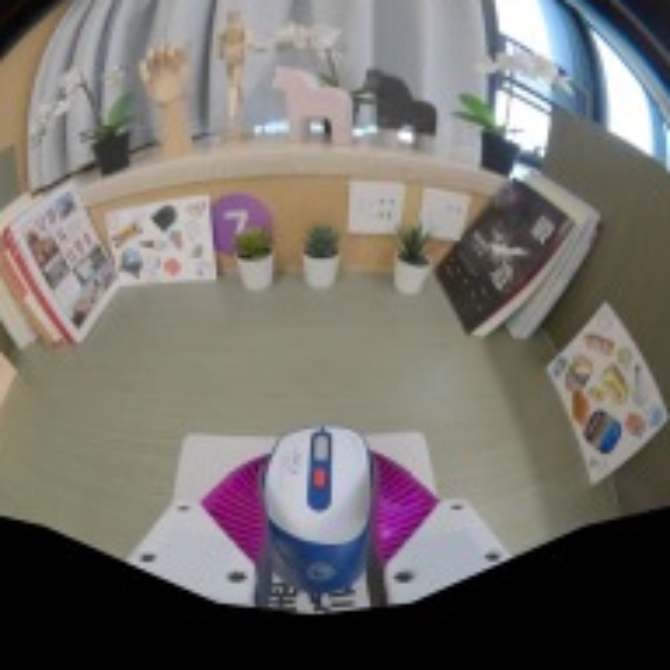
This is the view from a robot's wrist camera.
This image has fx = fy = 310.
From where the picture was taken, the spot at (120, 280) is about 18.6 in away.
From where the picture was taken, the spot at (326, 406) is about 13.3 in away.
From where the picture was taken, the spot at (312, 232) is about 17.6 in away.
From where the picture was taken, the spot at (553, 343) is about 17.0 in away.
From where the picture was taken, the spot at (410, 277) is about 18.7 in away.
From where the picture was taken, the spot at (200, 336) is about 15.7 in away.
